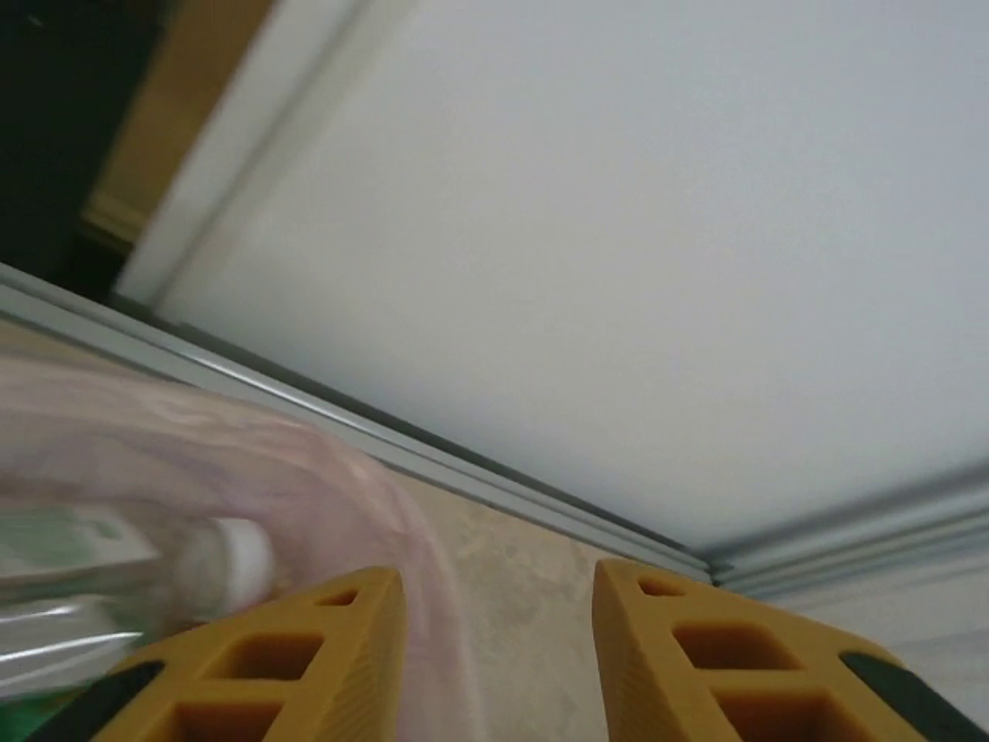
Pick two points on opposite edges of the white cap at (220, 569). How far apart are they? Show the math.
Actual size ≈ 3.6 cm
Edges: (176, 569), (274, 569)
Size in the image = 274 − 176 = 98 px
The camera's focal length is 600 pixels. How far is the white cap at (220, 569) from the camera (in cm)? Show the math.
Distance = focal length × actual size ÷ size in the image = 600 × 3.6 ÷ 98 = 22.0 cm
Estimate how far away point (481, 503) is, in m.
0.70
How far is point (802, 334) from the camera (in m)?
0.61
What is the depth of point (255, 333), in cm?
61.5
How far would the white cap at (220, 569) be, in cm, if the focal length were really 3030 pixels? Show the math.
Distance = focal length × actual size ÷ size in the image = 3030 × 3.6 ÷ 98 = 111.3 cm
